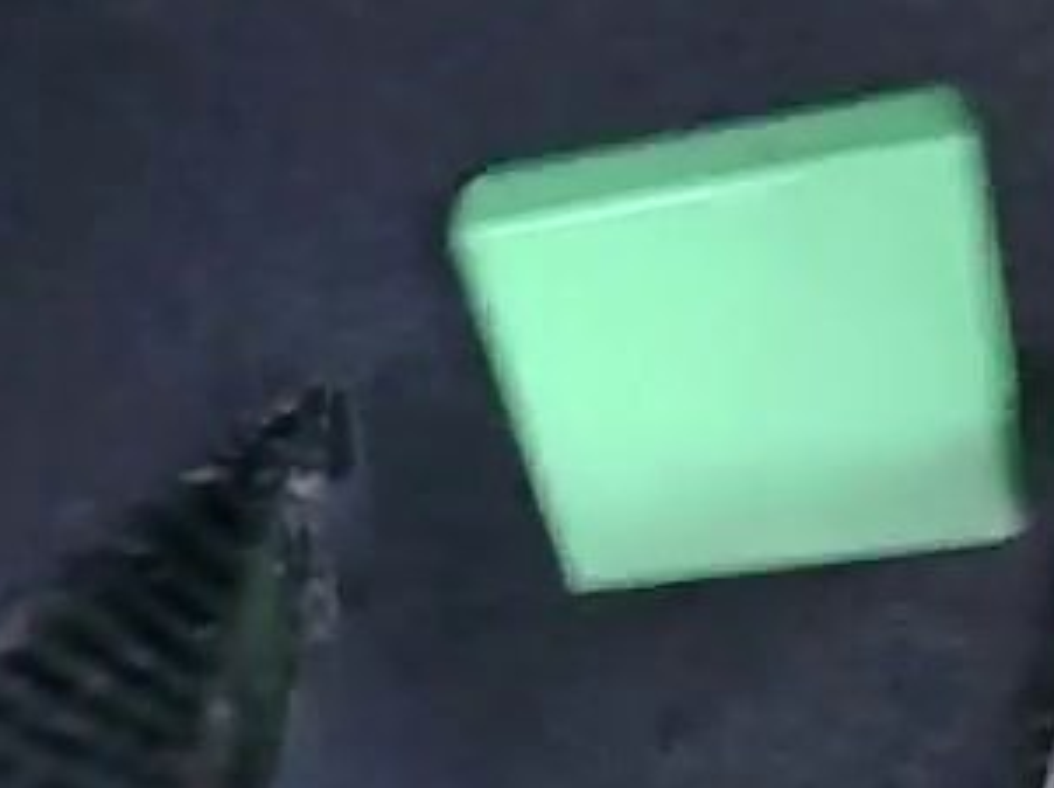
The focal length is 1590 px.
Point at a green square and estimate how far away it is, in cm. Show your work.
Position in the image: (740, 327)
Edges: (496, 382), (1006, 309)
Size in the image = √((1006 - 496)² + (382 - 309)²) = 515 px
Physical size ≈ 3.8 cm
Depth = focal length · physical size / size in the image = 1590 · 3.8 / 515 = 11.7 cm
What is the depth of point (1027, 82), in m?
0.114
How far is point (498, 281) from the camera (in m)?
0.115
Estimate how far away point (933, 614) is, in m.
0.142
